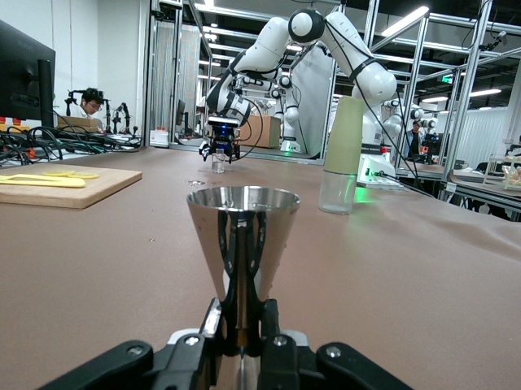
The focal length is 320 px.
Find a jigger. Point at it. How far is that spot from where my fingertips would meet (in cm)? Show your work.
Where the fingertips would meet: pixel (243, 317), depth ≈ 16.4 cm
Jigger: pixel (242, 223), depth ≈ 10.7 cm
Forward = object depth - fingertip depth = 10.7 - 16.4 = -5.7 cm
Right of the fingertips ≈ 0.4 cm
Down from the fingertips ≈ -5.4 cm
Straight-line distance = √(forward² + right² + down²) = √((-5.7)² + 0.4² + (-5.4)²) = 7.9 cm
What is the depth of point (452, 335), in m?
0.25
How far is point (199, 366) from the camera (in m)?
0.10
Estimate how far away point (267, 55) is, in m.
1.09
